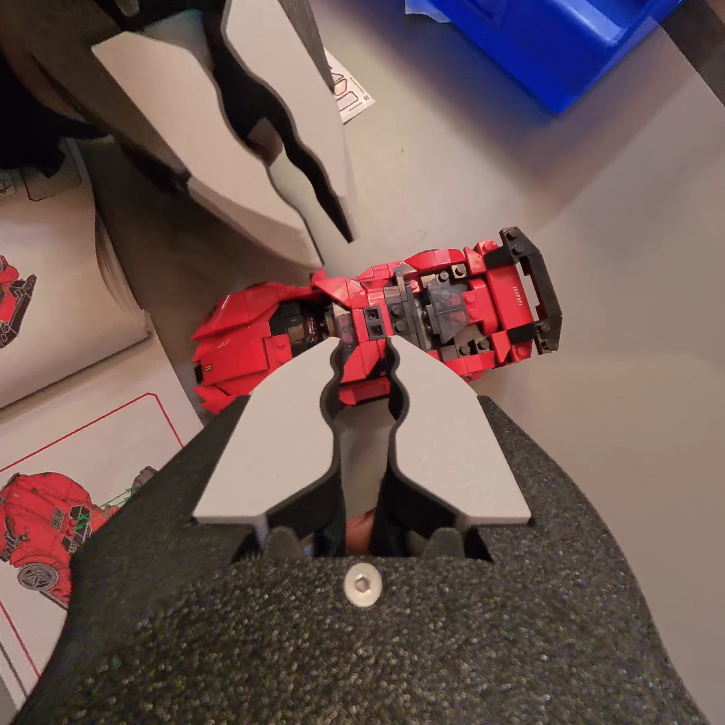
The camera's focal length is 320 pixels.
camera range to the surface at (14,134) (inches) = 6.5
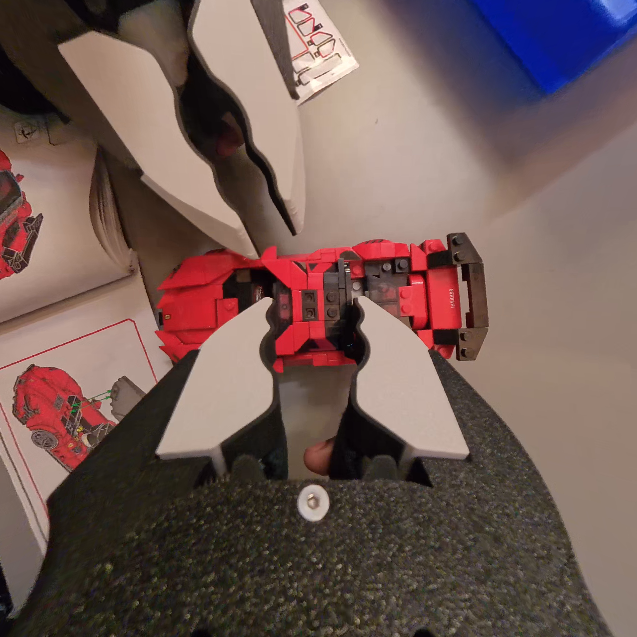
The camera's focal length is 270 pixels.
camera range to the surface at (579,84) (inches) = 6.9
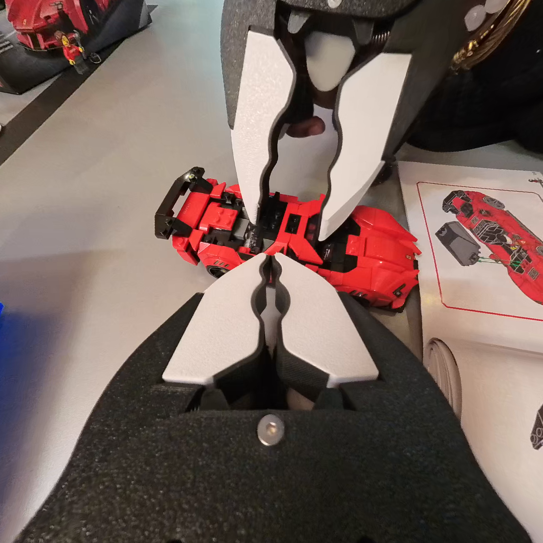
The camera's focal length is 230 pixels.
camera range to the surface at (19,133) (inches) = 10.7
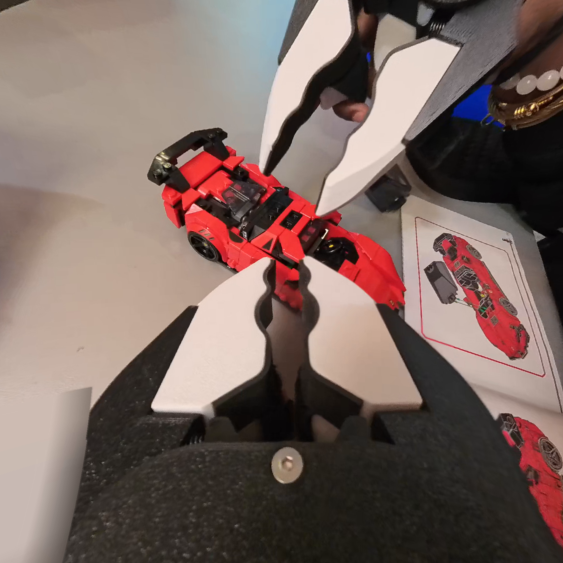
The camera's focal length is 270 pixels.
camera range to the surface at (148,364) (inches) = 3.0
